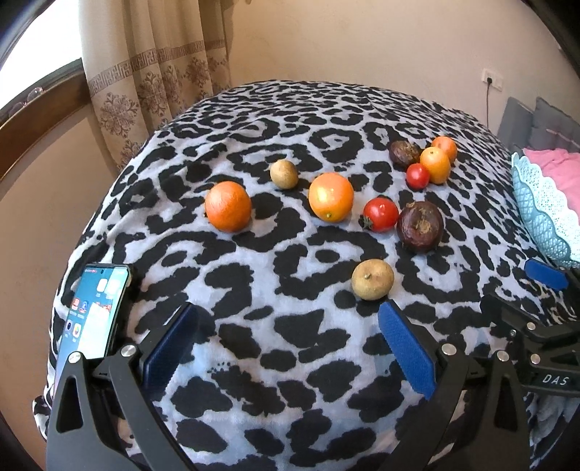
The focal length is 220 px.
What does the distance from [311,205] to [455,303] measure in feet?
0.450

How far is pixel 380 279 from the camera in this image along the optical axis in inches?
4.97

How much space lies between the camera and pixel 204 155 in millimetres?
222

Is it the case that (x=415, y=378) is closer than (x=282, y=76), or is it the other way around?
(x=415, y=378)

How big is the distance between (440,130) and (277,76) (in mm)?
1018

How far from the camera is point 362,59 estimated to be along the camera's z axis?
81.7 centimetres

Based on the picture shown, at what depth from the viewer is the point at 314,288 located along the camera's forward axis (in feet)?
0.470

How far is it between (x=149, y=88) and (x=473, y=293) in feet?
2.537

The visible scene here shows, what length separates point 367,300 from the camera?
0.436 ft

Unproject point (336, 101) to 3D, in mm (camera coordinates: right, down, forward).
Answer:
(90, -250, 345)

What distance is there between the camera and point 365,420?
88mm

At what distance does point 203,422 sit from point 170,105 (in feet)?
2.594

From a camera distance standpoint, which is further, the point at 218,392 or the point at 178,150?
the point at 178,150

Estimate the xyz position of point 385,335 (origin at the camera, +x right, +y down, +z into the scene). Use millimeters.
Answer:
(51, 50, 101)

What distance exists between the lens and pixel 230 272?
5.93 inches

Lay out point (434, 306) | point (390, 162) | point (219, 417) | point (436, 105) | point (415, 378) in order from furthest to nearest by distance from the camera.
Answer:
point (436, 105), point (390, 162), point (434, 306), point (219, 417), point (415, 378)

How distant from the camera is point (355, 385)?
0.332ft
